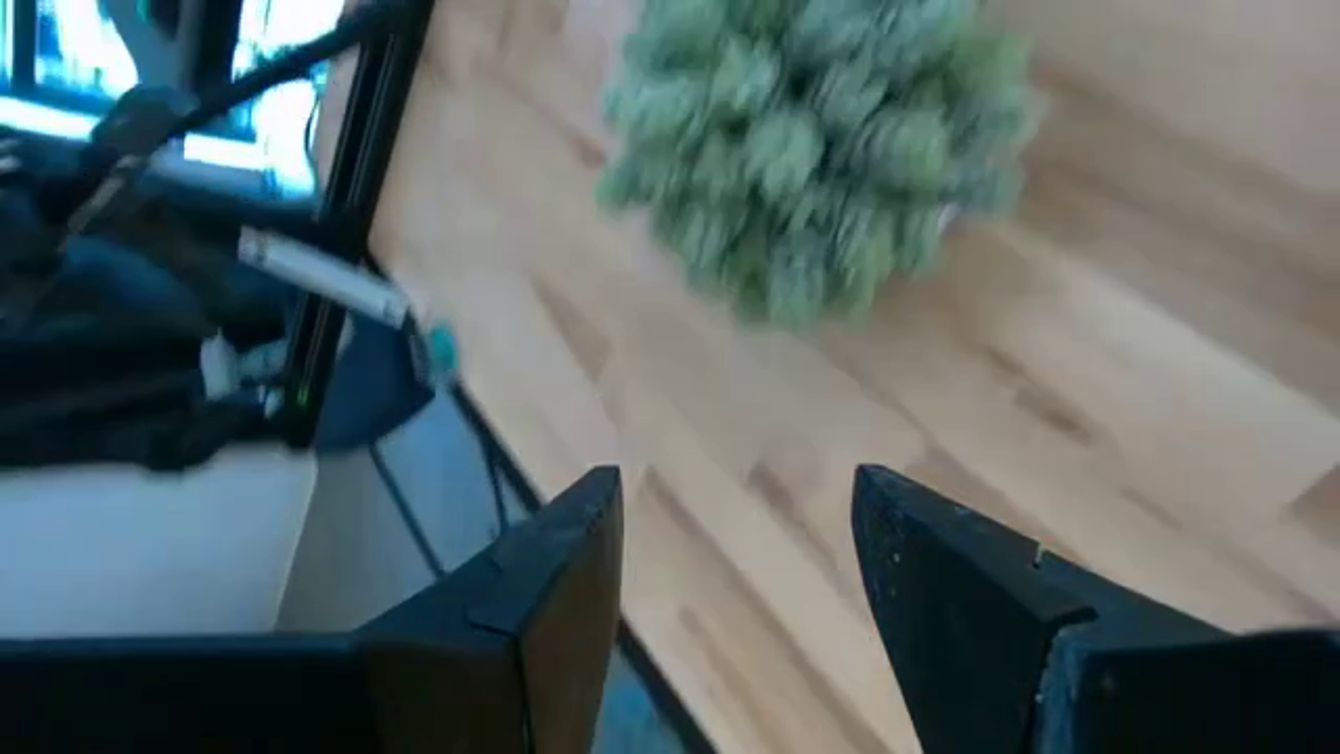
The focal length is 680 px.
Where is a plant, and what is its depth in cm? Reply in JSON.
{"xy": [821, 118], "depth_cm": 19.8}
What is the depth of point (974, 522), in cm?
8.4
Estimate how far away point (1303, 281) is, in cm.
21.6
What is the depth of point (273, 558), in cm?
321.3
